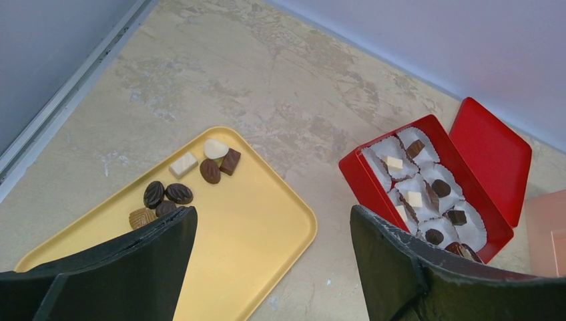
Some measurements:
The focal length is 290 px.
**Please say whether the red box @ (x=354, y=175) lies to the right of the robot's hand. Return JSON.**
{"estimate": true}

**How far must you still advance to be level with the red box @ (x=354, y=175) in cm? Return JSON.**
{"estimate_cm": 21.2}

